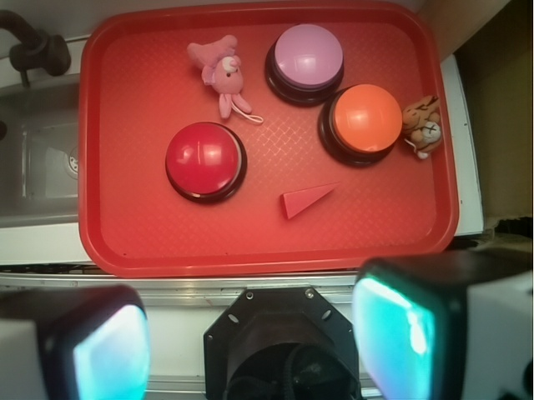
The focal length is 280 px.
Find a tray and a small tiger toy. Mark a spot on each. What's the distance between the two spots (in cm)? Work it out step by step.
Tray: pixel (109, 250), depth ~ 29.2 cm
Small tiger toy: pixel (422, 124), depth ~ 27.6 cm
Gap across the image ~ 35.7 cm
Depth gap = 29.2 - 27.6 = 1.6 cm
Distance = sqrt(gap across the image**2 + depth gap**2) = sqrt(35.7**2 + 1.6**2) = 35.7 cm
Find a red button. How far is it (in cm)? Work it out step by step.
Pixel: (205, 161)
Edge pixels: (165, 162), (245, 162)
Size in the image = 245 - 165 = 80 px
Physical size ~ 8.2 cm
Distance from the camera = focal length * physical size / size in the image = 280 * 8.2 / 80 = 28.7 cm
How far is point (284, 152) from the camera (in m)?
0.306
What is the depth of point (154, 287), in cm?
28.8
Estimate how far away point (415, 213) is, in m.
0.304
